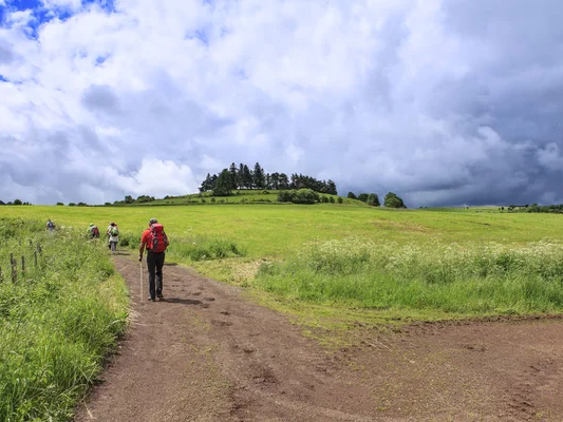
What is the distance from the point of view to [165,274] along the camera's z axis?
16960 mm

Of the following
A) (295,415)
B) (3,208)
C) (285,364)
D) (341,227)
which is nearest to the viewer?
(295,415)

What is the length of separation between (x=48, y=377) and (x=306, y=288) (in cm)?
893

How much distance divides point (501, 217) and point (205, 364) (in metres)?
78.0

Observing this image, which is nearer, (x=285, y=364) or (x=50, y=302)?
(x=285, y=364)

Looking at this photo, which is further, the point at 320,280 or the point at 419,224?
the point at 419,224

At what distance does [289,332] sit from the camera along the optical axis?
8979 millimetres

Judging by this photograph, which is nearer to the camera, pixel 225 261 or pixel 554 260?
pixel 554 260

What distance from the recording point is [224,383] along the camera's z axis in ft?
20.2

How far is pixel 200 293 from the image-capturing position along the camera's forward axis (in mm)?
13030

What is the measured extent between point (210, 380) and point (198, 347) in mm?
1558

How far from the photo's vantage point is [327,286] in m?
13.0

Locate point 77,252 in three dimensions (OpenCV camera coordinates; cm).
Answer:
(-933, 192, 1693)

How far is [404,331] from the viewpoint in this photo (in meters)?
9.42

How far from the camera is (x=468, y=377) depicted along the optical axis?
22.7ft

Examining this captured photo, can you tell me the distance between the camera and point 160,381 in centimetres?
618

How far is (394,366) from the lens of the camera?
7.27 meters

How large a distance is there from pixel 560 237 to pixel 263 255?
40.2 metres

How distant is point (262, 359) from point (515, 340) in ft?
20.6

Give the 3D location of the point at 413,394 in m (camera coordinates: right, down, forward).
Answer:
(2.12, 2.96, 6.15)

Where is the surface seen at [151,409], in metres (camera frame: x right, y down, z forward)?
(-1.86, 2.85, 5.33)

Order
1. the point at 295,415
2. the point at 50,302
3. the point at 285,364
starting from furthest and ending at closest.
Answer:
the point at 50,302 → the point at 285,364 → the point at 295,415

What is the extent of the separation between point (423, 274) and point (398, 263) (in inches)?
45.8
